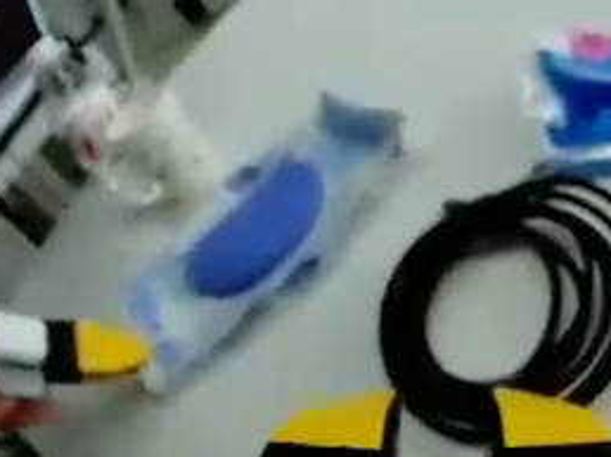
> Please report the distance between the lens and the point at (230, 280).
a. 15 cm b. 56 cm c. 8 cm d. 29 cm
d. 29 cm
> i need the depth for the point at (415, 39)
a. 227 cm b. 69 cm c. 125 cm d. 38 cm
d. 38 cm
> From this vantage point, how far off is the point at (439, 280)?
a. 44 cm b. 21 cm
b. 21 cm
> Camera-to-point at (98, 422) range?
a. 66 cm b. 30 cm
b. 30 cm
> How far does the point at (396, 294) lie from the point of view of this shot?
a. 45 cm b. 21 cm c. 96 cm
b. 21 cm
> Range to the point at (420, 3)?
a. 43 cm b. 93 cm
a. 43 cm
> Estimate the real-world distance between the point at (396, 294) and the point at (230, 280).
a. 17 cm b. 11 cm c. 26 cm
b. 11 cm
